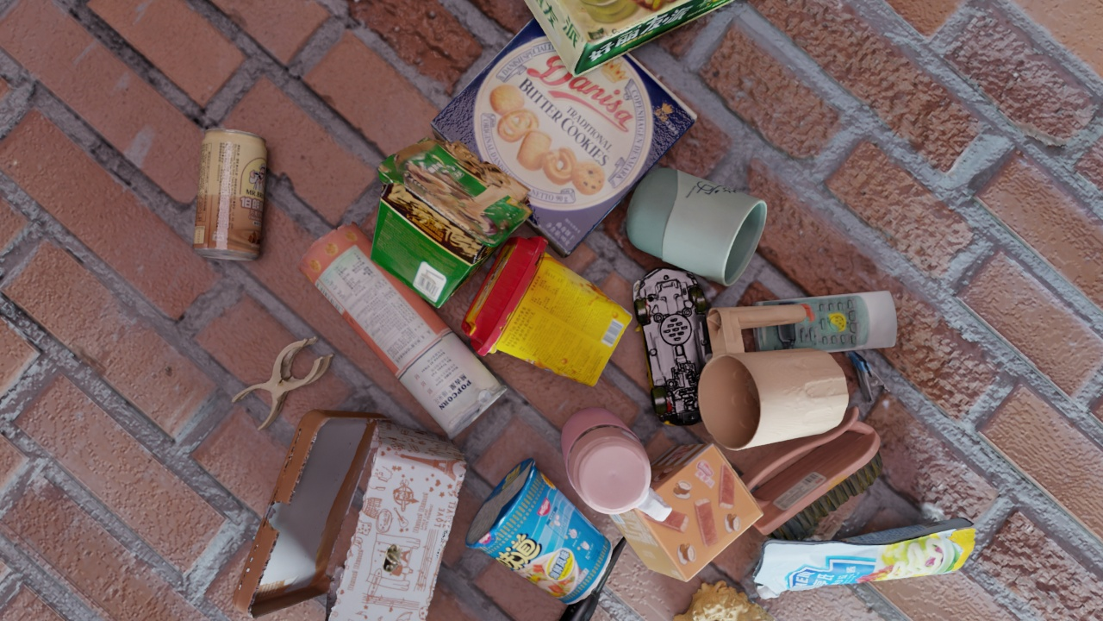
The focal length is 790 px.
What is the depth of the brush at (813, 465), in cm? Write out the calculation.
Opposite edges: (753, 525), (872, 426)
Physical size across the view ≈ 14.4 cm
Size in pixels = √((872 - 753)² + (525 - 426)²) = 155 px
Depth = focal length · physical size / size in pixels = 790 · 14.4 / 155 = 73.4 cm
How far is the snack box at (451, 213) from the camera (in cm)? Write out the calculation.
Opposite edges: (489, 163), (399, 280)
Physical size across the view ≈ 13.1 cm
Size in pixels = √((489 - 399)² + (280 - 163)²) = 148 px
Depth = focal length · physical size / size in pixels = 790 · 13.1 / 148 = 69.9 cm
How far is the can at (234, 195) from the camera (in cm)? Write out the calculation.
Opposite edges: (236, 129), (226, 259)
Physical size across the view ≈ 12.2 cm
Size in pixels = √((236 - 226)² + (259 - 129)²) = 130 px
Depth = focal length · physical size / size in pixels = 790 · 12.2 / 130 = 74.1 cm
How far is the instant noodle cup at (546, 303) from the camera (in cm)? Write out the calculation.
Opposite edges: (484, 279), (614, 351)
Physical size across the view ≈ 13.6 cm
Size in pixels = √((614 - 484)² + (351 - 279)²) = 149 px
Depth = focal length · physical size / size in pixels = 790 · 13.6 / 149 = 72.1 cm
